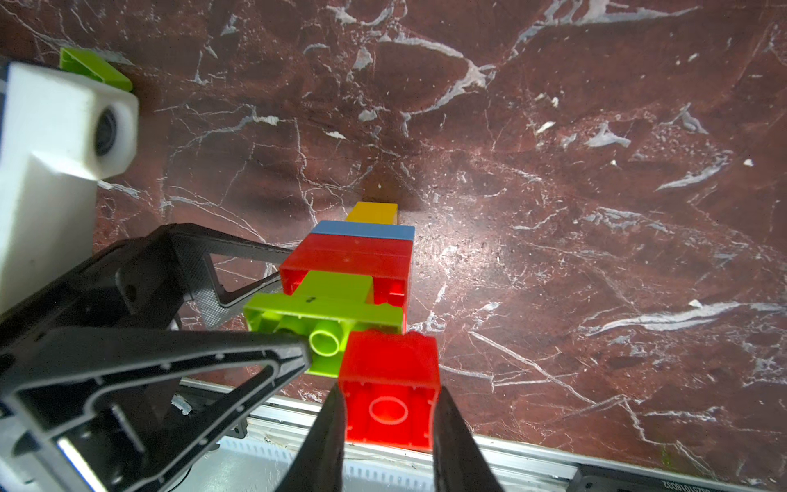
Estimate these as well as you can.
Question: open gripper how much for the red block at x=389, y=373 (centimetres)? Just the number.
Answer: 3.2

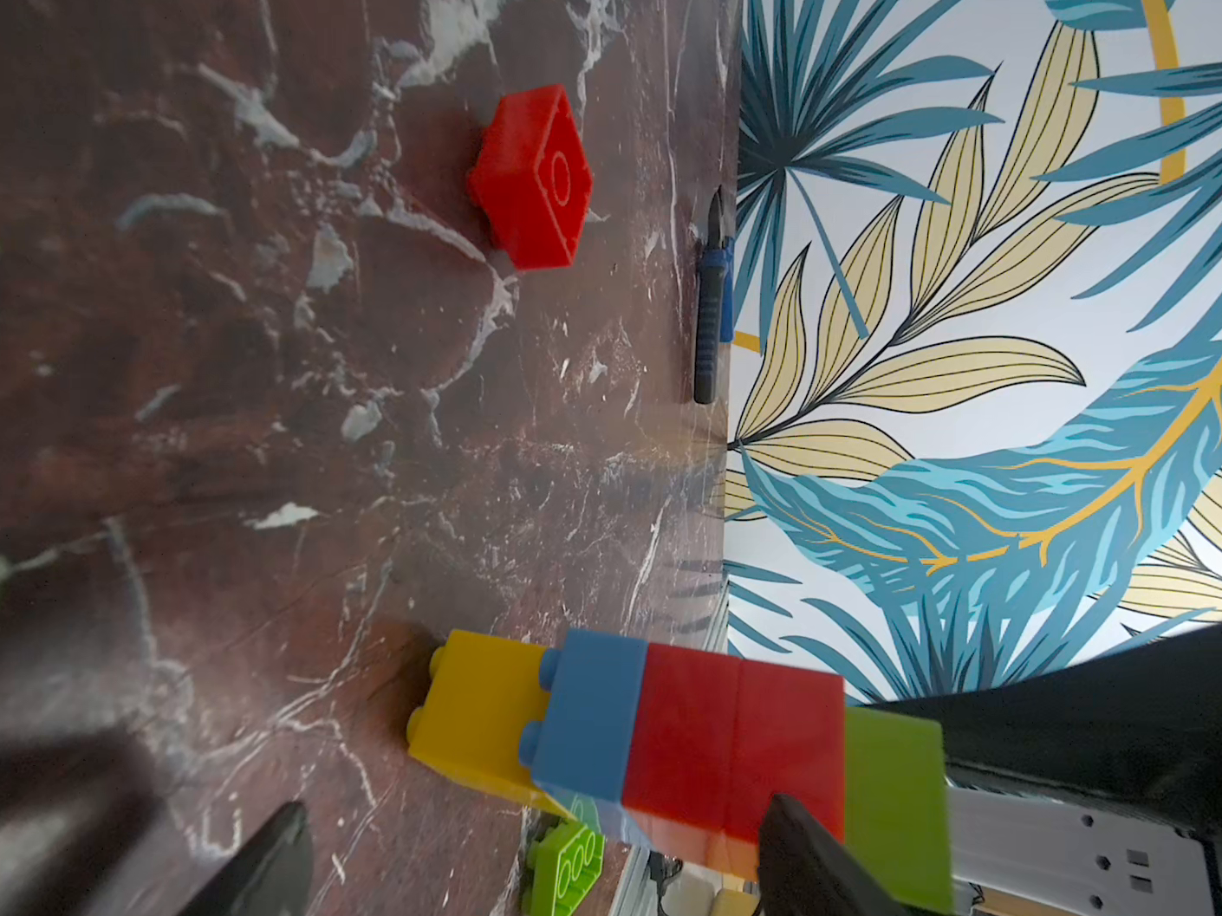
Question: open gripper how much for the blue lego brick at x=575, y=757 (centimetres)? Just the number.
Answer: 1.8

